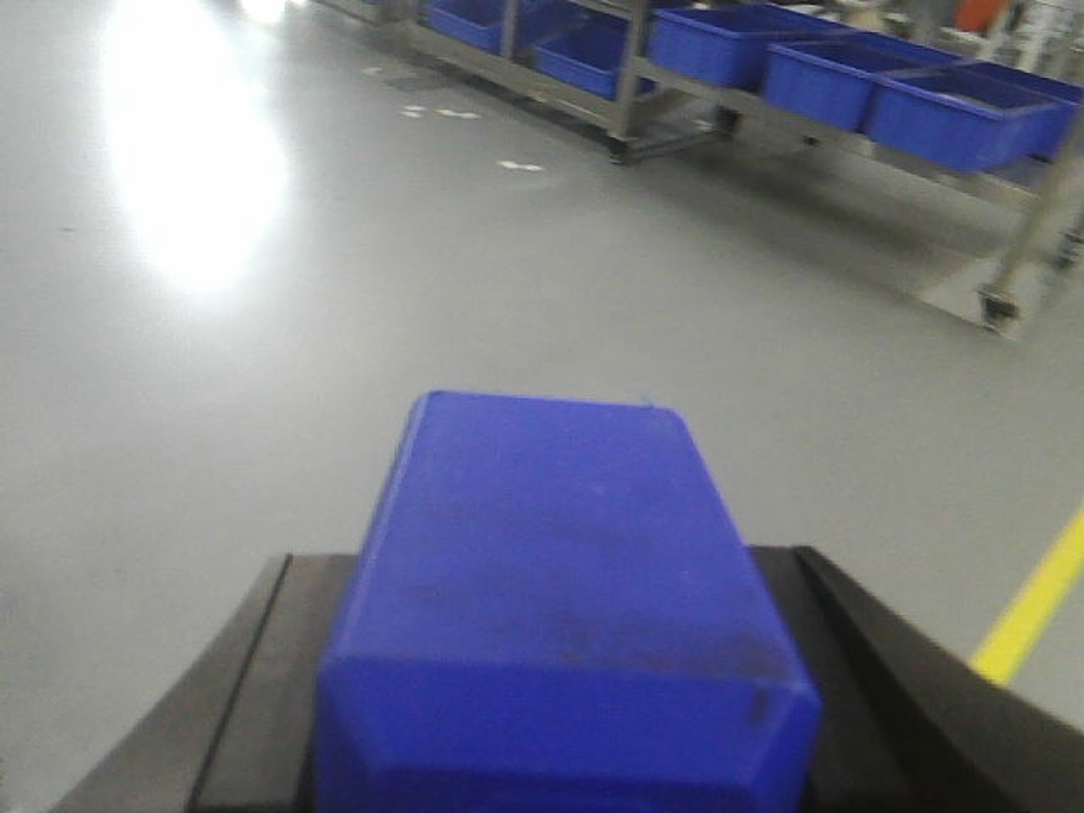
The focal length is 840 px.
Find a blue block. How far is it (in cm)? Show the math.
Pixel: (563, 642)
Edge pixels: (342, 602), (773, 602)
Size in pixels = 773 - 342 = 431 px
Actual size ≈ 4.2 cm
Depth = focal length · actual size / size in pixels = 840 · 4.2 / 431 = 8.2 cm
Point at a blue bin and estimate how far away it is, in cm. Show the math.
Pixel: (969, 122)
Edge pixels: (876, 93), (1034, 144)
Size in pixels = √((1034 - 876)² + (144 - 93)²) = 166 px
Actual size ≈ 45.9 cm
Depth = focal length · actual size / size in pixels = 840 · 45.9 / 166 = 232.3 cm
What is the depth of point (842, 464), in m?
1.753
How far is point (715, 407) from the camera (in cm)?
188.3
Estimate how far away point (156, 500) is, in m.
1.479
